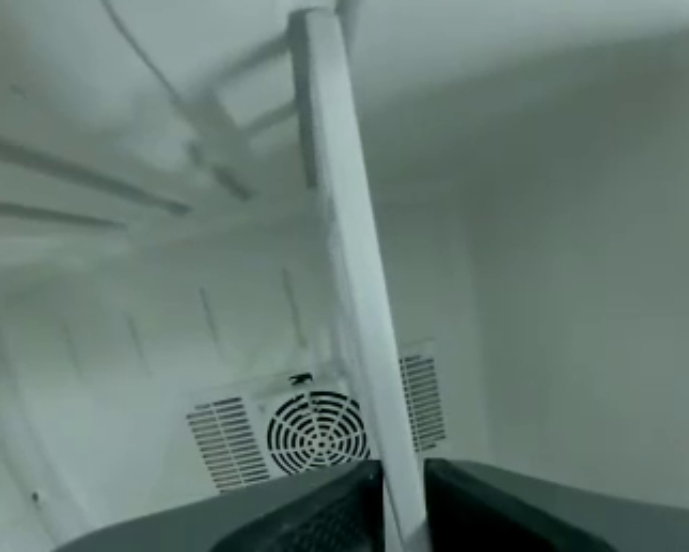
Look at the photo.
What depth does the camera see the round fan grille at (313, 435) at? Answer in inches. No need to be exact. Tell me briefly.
About 9 inches.
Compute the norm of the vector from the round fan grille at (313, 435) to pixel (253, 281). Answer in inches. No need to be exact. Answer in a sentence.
That's roughly 5 inches.
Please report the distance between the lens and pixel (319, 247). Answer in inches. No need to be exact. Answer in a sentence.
I'd say 9 inches.
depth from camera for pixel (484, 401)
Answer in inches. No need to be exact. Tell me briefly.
9 inches.
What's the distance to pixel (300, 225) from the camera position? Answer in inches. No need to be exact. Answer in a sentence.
It's roughly 9 inches from the lens.
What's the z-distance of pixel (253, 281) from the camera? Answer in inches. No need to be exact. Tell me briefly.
Looks like 9 inches.
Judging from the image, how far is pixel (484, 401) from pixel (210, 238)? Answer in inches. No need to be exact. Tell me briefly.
10 inches or so.
